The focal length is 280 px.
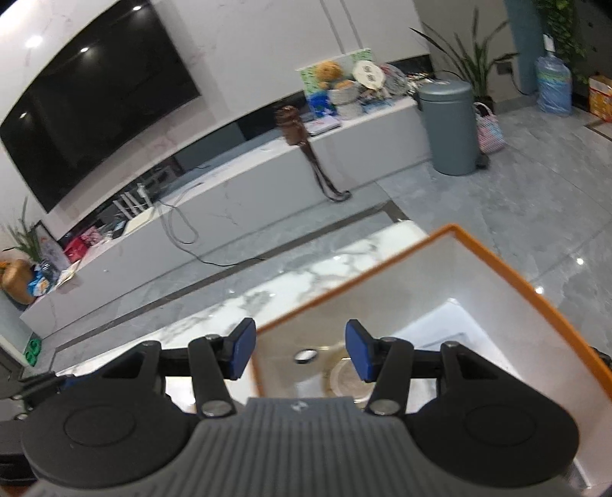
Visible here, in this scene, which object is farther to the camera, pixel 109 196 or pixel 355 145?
pixel 109 196

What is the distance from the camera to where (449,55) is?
1.055 meters

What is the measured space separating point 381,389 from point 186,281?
1381 mm

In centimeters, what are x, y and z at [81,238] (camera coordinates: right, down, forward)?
(-144.7, -12.6, 147.2)

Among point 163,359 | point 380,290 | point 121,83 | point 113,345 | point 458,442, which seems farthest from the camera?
point 113,345

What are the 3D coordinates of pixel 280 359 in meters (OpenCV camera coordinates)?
(-0.020, 0.097, 0.263)

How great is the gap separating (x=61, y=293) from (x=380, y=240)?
1963 millimetres

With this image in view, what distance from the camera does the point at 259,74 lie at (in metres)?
1.146

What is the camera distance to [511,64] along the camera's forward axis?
1.168 meters

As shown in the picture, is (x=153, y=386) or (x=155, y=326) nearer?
(x=153, y=386)

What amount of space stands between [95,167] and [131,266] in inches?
22.71

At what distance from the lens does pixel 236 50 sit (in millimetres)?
1047

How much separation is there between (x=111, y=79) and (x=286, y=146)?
916mm

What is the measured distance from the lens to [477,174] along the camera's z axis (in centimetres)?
105.4

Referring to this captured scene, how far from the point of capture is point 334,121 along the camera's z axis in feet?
3.963

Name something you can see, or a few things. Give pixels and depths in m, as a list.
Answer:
- compact (344, 379): 0.258 m
- long white bench (268, 180): 1.227 m

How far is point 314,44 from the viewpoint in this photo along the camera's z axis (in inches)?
42.64

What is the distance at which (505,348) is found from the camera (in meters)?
0.220
